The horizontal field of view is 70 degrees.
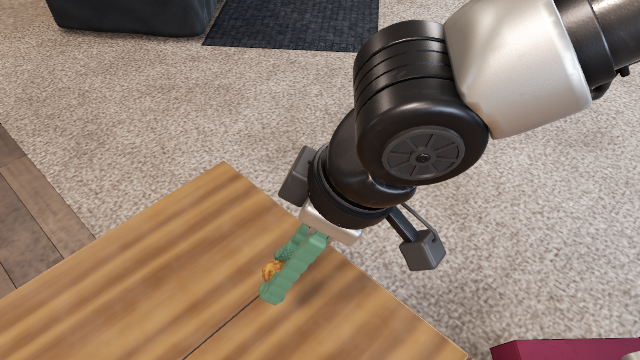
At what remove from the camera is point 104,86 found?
7.087 feet

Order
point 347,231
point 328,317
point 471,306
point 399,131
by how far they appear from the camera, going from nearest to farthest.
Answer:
point 399,131 → point 347,231 → point 328,317 → point 471,306

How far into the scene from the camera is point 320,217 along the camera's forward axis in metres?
0.330

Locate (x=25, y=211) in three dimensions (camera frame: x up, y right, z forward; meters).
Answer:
(-0.113, -1.058, 1.630)

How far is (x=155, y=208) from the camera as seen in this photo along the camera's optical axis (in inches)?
25.65

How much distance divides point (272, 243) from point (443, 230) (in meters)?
1.065

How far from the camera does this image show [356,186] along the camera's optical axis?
0.281 meters

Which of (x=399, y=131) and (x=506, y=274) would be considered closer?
(x=399, y=131)

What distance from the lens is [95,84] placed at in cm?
217.2

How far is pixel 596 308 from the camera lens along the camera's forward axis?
1.346m

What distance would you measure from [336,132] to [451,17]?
10.6 centimetres

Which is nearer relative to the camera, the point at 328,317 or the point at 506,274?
the point at 328,317

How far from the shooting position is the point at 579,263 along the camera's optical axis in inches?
57.24

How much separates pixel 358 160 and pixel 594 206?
164.1cm

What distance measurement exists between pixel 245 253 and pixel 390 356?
0.223 m

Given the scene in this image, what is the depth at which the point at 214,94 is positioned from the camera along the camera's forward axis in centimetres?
210.6

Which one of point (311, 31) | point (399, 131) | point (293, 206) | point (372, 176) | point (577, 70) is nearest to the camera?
point (577, 70)

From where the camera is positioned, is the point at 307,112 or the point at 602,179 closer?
the point at 602,179

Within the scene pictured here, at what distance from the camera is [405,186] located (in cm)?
28.1

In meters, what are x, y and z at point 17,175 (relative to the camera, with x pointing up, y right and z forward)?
(0.017, -1.171, 1.756)

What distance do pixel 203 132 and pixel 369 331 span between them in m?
1.549

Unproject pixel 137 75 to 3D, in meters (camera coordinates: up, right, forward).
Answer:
(0.512, -0.894, 2.221)

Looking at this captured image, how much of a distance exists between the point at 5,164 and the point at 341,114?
137.4cm
